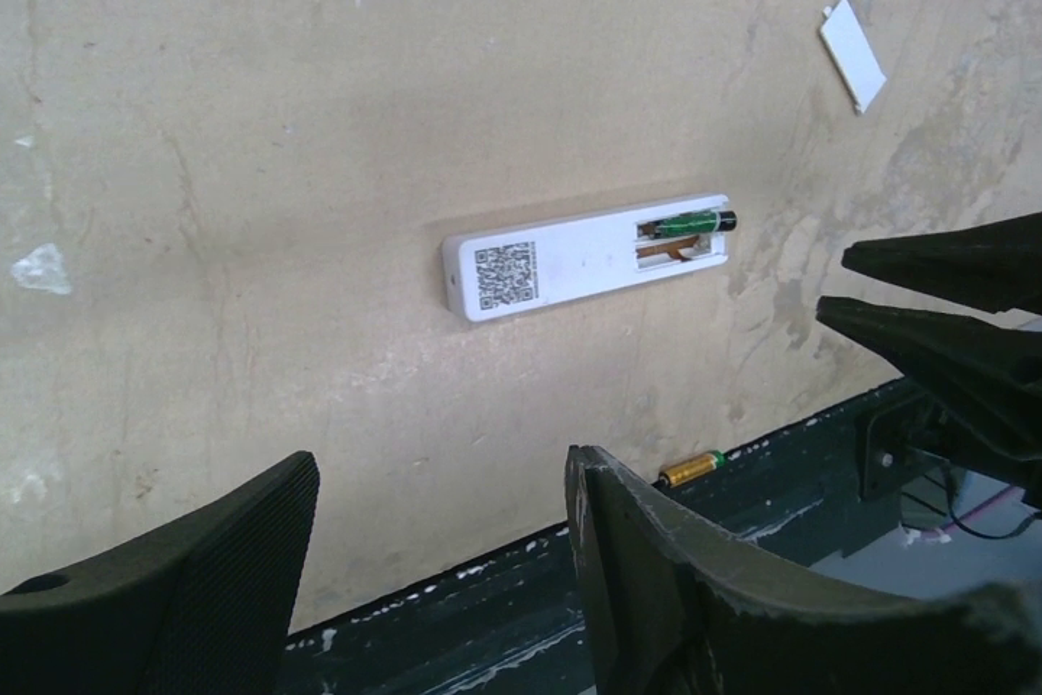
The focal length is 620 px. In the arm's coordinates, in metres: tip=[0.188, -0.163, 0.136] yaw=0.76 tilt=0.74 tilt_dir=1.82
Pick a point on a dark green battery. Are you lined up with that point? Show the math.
Dark green battery: pixel (696, 223)
Going straight down, the gripper lands at: (337, 352)
Gap right in the image ≈ 0.169 m
Gap up in the image ≈ 0.055 m
Image right, in the arm's axes = (cos(yaw), sin(yaw)) = (cos(0.76), sin(0.76)) = (0.725, 0.689)
Image up, in the arm's axes = (-sin(yaw), cos(yaw)) = (-0.689, 0.725)
Move = gap right · image right + gap up · image up = 0.169 · (0.725, 0.689) + 0.055 · (-0.689, 0.725) = (0.085, 0.156) m
New position = tip + move = (0.188, -0.163) + (0.085, 0.156) = (0.273, -0.007) m
Distance to move = √(0.085² + 0.156²) = 0.178 m
Lined up (within 0.02 m)? 0.178 ≥ 0.02, so no
